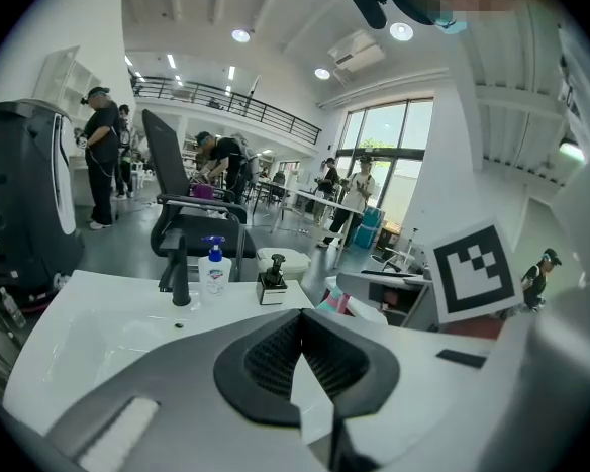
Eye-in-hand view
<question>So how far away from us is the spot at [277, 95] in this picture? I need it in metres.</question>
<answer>4.3 metres</answer>
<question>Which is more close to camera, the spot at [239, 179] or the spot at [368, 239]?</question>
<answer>The spot at [239, 179]</answer>
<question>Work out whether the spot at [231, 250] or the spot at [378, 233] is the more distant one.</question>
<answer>The spot at [378, 233]</answer>
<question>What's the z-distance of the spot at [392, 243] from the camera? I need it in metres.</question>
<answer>3.2 metres</answer>
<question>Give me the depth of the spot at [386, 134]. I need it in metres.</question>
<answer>3.6 metres</answer>
